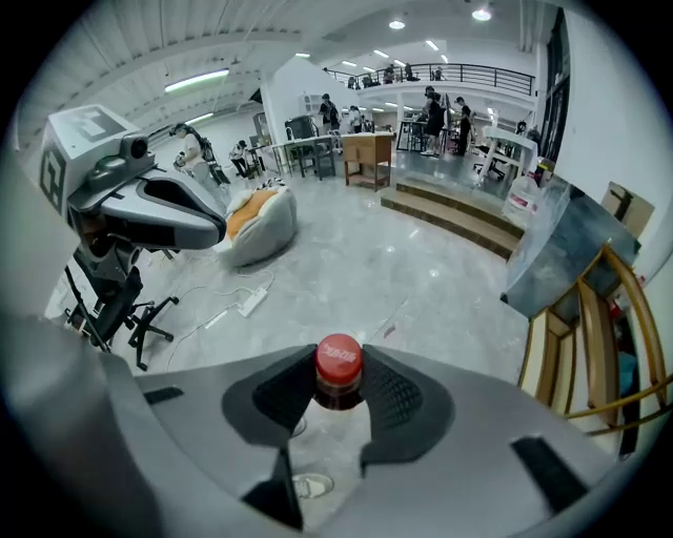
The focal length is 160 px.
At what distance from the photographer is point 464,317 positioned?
77.7cm

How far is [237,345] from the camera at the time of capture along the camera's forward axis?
0.800 meters

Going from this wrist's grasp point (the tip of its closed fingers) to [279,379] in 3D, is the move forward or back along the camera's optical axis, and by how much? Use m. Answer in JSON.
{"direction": "back", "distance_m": 0.044}

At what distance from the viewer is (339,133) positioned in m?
3.227

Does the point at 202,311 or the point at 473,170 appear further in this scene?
the point at 473,170

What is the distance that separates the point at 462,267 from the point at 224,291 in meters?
1.870

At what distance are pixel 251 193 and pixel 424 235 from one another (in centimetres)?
163.2

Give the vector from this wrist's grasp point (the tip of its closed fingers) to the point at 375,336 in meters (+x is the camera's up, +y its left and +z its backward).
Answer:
(-0.308, -0.193, -0.680)

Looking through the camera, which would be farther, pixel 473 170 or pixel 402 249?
pixel 473 170

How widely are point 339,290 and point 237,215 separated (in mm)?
1058

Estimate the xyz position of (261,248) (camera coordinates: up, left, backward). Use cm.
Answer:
(15.6, 62.0, -116.2)

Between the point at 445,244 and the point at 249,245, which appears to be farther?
the point at 445,244

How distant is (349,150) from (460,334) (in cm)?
249.8

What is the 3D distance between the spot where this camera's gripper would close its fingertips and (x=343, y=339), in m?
0.011

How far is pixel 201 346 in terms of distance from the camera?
788 millimetres

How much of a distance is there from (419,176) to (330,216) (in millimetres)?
1404

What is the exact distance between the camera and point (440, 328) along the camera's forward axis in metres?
0.763

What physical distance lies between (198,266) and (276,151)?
3.656m

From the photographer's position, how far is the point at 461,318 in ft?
2.552

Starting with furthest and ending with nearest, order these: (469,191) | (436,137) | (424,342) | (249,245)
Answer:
(436,137) → (469,191) → (249,245) → (424,342)

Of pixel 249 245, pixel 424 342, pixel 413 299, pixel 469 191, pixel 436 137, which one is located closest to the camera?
pixel 424 342

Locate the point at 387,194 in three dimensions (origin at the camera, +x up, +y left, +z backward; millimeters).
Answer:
(900, -574, -1797)

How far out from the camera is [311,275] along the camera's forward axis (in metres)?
1.132

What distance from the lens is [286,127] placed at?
3.125 meters

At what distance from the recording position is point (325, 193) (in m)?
2.276

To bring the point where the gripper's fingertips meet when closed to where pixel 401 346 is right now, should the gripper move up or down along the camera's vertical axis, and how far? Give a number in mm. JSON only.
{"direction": "down", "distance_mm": 345}

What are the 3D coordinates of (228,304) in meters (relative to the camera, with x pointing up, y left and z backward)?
(-0.264, 0.822, -1.013)
